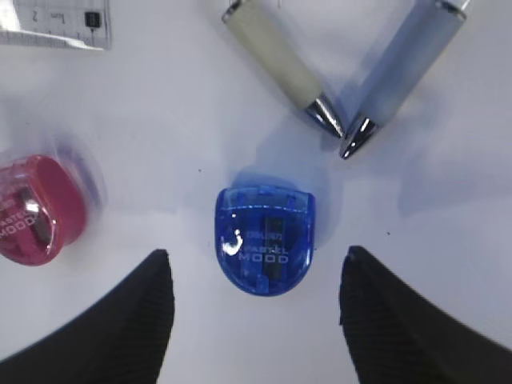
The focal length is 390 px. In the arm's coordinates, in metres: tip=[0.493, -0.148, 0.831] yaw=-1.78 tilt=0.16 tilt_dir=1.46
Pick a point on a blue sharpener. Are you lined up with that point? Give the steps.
Blue sharpener: pixel (265, 239)
Spot straight below the gripper: (261, 225)
Offset right in the image ≈ 0.002 m
Offset up in the image ≈ -0.005 m
Image right, in the arm's axes = (cos(yaw), sin(yaw)) = (cos(-1.78), sin(-1.78)) = (-0.208, -0.978)
Image up, in the arm's axes = (-sin(yaw), cos(yaw)) = (0.978, -0.208)
Move = offset right × image right + offset up × image up = 0.002 × (-0.208, -0.978) + (-0.005) × (0.978, -0.208) = (-0.005, -0.001) m
Goal = tip + move = (0.493, -0.148) + (-0.005, -0.001) = (0.488, -0.149) m
Distance to move = √((-0.005)² + (-0.001)²) = 0.005 m
Lined up (within 0.02 m)? 0.005 < 0.02, so yes
